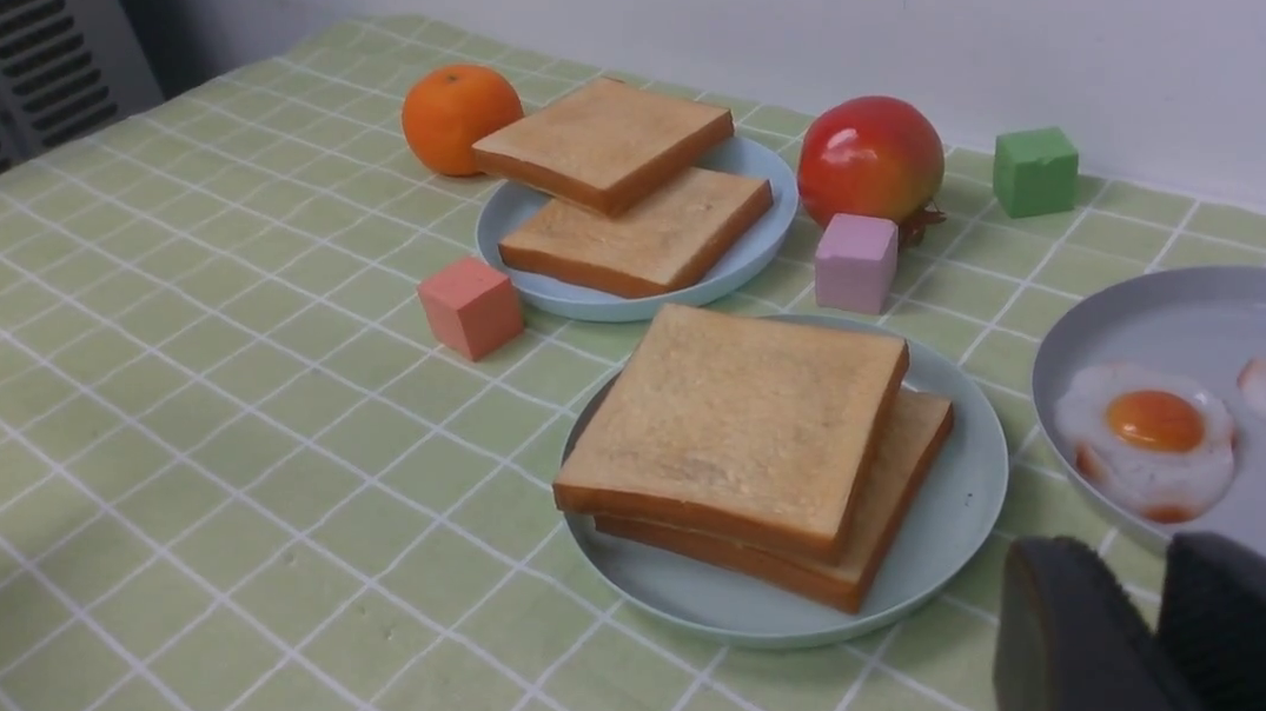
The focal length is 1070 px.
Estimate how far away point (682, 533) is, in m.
0.425
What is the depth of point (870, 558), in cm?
40.0
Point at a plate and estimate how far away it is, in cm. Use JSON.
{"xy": [700, 597], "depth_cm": 41.6}
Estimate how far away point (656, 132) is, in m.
0.638
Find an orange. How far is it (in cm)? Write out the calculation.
Position in the image: (459, 106)
Edge pixels: (421, 161), (491, 70)
Span in pixels = sqrt((491 - 421)^2 + (161 - 70)^2) = 115 px
Actual span: about 7.4 cm
Depth = focal length * actual span / span in pixels = 1070 * 7.4 / 115 = 68.9 cm
